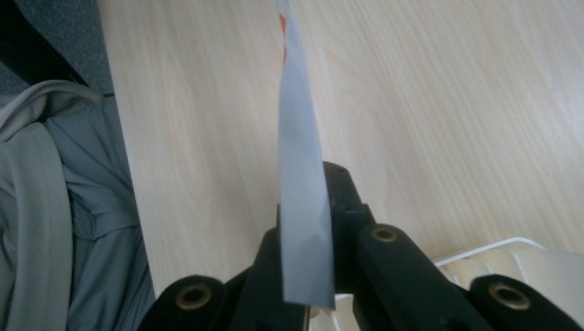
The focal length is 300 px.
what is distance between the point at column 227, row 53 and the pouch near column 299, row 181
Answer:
31.0 centimeters.
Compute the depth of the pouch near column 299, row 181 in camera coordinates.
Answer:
7.5 centimeters.
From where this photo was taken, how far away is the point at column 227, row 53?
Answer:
34.5 centimeters.
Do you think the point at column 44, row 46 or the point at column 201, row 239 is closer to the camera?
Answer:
The point at column 201, row 239.
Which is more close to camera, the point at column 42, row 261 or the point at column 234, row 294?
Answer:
The point at column 234, row 294.
